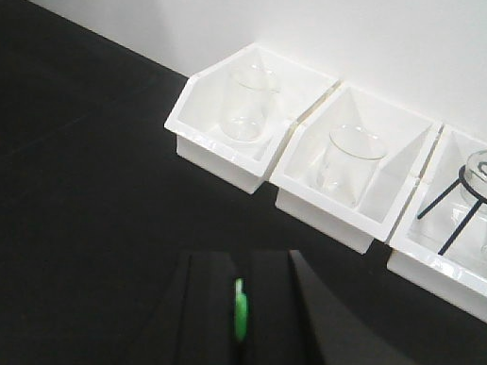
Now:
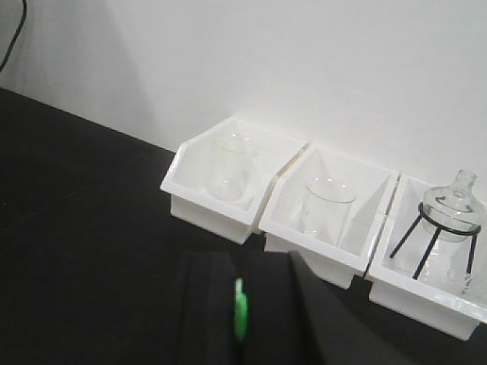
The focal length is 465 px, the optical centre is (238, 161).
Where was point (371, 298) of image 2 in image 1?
[388, 266]
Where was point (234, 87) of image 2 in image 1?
[259, 7]
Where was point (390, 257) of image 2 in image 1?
[418, 218]
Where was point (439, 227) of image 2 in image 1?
[480, 200]
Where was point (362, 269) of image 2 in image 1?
[383, 238]
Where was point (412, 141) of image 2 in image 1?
[463, 88]
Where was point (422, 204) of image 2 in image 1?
[464, 168]
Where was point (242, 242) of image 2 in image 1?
[251, 192]
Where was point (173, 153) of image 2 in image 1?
[185, 81]
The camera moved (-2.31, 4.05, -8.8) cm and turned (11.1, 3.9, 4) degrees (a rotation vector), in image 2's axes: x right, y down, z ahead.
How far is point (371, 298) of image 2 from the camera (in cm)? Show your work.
Match in image 1: (388, 266)
Lens distortion: small
With the camera's turn undone = (388, 266) rotated by (-11.1, -3.9, -4) degrees = (372, 353)
Disparity in y = 353 - 298 = 55 px
Pixels from centre = 353 - 161 = 192 px
Depth = (focal length * move down - pixels from centre * move ahead) / disparity = (465 * 4.05 - 192 * (-8.8)) / 55 = (1883.25 - (-1689.6)) / 55 = 3572.85 / 55 = 65.0 cm
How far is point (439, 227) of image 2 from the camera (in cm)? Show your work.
Match in image 1: (480, 200)
Lens distortion: small
With the camera's turn undone = (480, 200) rotated by (-11.1, -3.9, -4) degrees = (453, 274)
Disparity in y = 274 - 227 = 47 px
Pixels from centre = 274 - 161 = 113 px
Depth = (focal length * move down - pixels from centre * move ahead) / disparity = (465 * 4.05 - 113 * (-8.8)) / 47 = (1883.25 - (-994.4)) / 47 = 2877.65 / 47 = 61.2 cm
